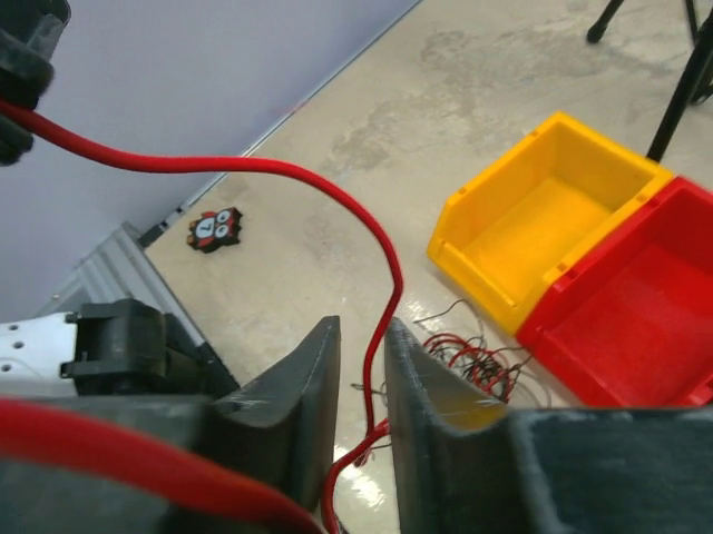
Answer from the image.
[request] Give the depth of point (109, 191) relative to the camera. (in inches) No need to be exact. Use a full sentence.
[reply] Point (109, 191) lies at roughly 23 in from the camera.
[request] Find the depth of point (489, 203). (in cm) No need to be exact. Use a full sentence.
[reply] The distance between the lens and point (489, 203) is 43 cm.
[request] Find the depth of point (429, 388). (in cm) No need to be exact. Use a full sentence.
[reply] The distance from the camera to point (429, 388) is 8 cm.
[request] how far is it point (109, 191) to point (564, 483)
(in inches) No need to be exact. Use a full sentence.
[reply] The straight-line distance between point (109, 191) and point (564, 483) is 27 in.
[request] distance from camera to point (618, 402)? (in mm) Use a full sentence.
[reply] The camera sees point (618, 402) at a depth of 317 mm.
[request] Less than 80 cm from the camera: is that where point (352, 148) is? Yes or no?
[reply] yes
